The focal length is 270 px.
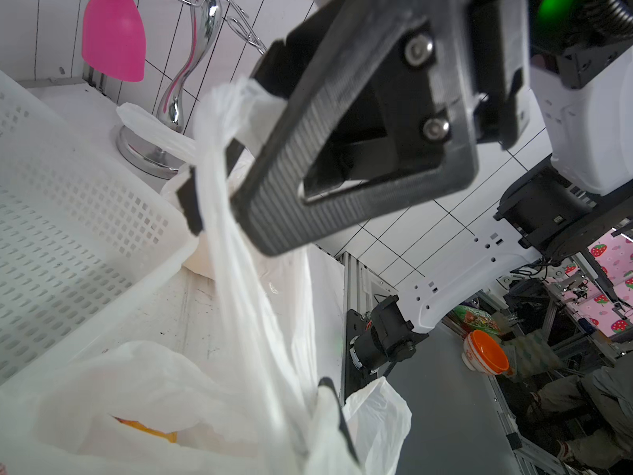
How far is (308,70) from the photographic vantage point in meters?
0.068

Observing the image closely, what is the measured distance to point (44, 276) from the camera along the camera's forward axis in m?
0.292

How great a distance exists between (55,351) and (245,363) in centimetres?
20.6

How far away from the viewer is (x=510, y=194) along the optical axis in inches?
14.36

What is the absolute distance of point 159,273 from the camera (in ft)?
0.887

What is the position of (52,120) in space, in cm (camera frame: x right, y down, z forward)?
(-31.7, -13.1, 31.1)

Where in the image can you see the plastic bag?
(80,391)

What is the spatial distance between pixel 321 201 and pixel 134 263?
0.373 m

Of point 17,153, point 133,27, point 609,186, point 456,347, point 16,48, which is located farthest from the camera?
point 456,347

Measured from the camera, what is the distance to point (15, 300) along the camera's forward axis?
10.40 inches

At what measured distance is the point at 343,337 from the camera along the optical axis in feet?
1.748

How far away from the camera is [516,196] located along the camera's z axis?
356 mm

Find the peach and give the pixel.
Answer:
(145, 430)

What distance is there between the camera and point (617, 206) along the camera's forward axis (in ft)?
0.937

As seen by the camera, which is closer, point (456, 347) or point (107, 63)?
point (107, 63)

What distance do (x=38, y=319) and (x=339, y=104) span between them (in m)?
0.371

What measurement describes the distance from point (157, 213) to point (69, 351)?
176 mm

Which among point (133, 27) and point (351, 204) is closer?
point (351, 204)

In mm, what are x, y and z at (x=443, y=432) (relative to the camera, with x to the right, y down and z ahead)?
(244, 352, 521)
